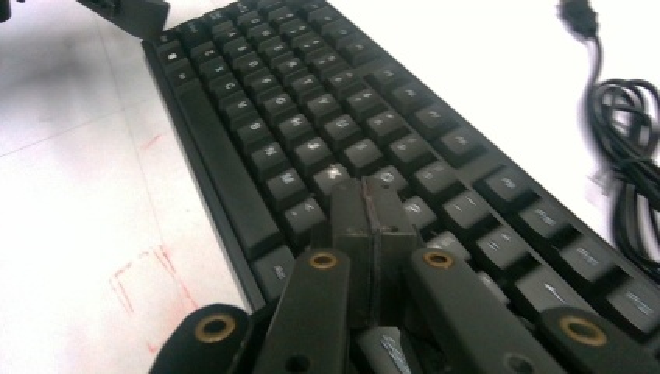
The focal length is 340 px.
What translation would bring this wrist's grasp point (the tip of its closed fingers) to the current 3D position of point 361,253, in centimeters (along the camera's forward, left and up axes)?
(-3.5, 0.1, -0.7)

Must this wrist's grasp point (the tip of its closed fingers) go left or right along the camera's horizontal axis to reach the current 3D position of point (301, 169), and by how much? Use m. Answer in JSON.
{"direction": "left", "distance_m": 0.022}

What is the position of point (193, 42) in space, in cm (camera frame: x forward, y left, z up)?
(21.9, 8.8, 9.4)

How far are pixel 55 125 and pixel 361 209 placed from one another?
0.224 metres

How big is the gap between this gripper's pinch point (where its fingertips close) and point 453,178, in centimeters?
5.5

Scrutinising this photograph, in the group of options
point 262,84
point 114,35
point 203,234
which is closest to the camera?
point 203,234

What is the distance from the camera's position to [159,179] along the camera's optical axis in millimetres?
183

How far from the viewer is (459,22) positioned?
0.786ft

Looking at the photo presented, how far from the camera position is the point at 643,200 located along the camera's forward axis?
15.0cm

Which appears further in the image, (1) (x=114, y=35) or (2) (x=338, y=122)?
(1) (x=114, y=35)

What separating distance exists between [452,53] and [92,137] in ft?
0.765

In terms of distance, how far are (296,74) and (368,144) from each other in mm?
66

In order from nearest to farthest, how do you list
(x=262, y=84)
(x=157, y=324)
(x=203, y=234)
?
(x=157, y=324), (x=203, y=234), (x=262, y=84)

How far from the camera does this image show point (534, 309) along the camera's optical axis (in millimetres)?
113

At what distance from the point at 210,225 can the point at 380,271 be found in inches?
4.40

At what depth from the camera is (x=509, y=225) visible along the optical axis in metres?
0.134

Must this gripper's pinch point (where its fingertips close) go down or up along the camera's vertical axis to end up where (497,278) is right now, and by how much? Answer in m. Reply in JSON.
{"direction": "down", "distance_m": 0.025}

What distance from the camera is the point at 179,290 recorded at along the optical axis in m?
0.148

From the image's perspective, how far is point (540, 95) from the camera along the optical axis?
0.645ft

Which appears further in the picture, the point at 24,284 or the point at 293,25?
the point at 293,25

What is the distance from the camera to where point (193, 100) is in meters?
0.190

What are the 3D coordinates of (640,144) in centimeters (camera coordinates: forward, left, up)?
(16.5, -15.3, 2.1)

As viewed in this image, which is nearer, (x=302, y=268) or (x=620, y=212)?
(x=302, y=268)

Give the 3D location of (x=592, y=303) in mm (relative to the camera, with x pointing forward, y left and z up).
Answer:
(116, -91, -40)

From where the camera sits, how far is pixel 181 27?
229 millimetres

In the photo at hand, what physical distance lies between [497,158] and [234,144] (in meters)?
0.126

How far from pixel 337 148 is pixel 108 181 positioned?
0.421ft
